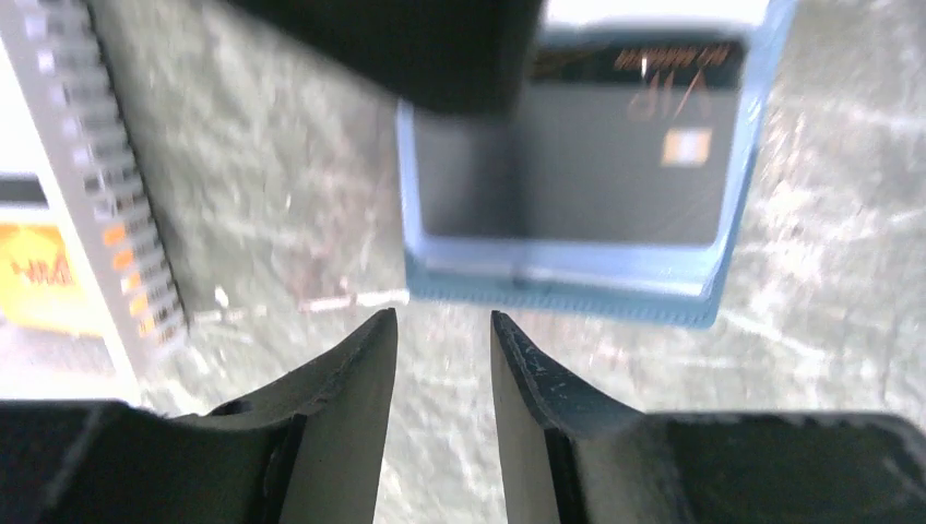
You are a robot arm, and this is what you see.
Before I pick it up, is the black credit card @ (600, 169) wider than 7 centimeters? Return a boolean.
false
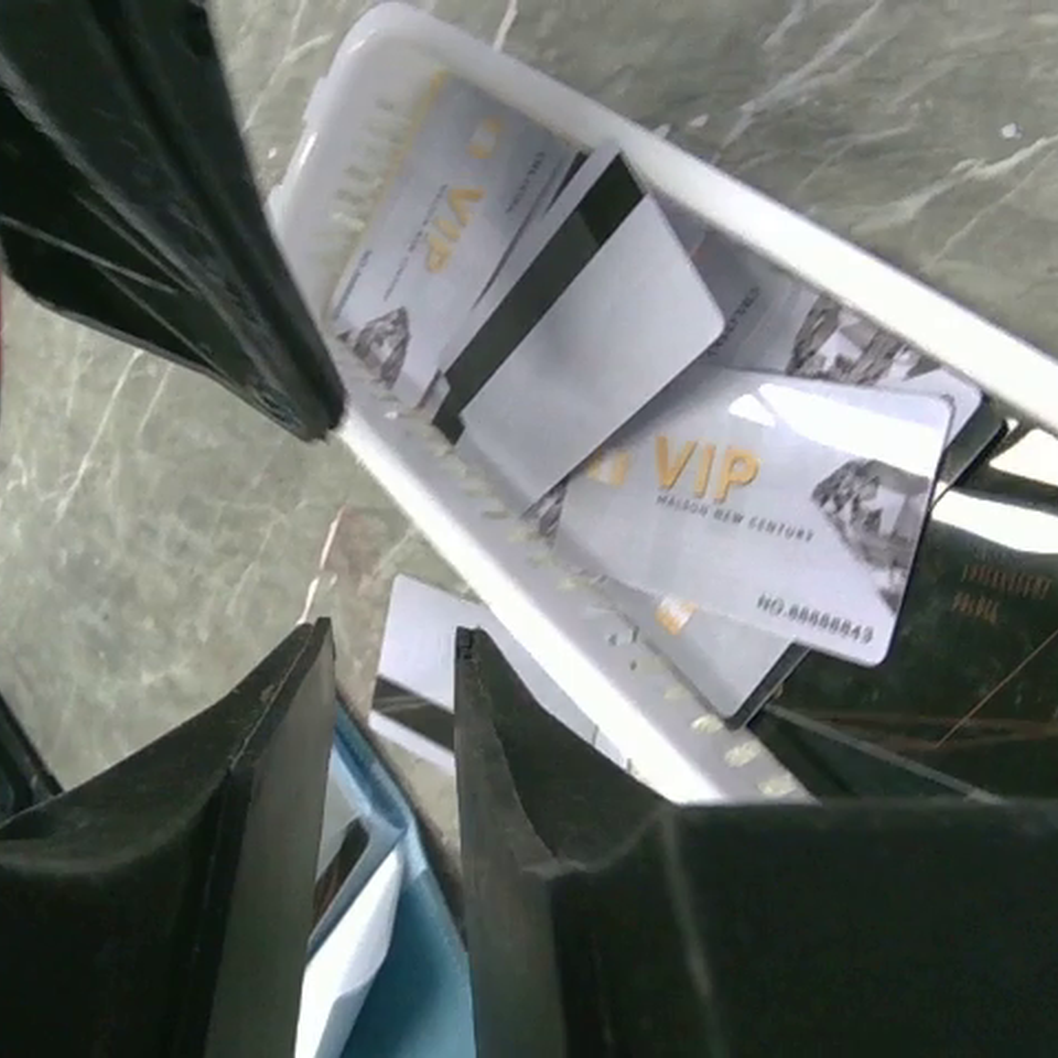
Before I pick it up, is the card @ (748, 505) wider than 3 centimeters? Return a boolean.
true
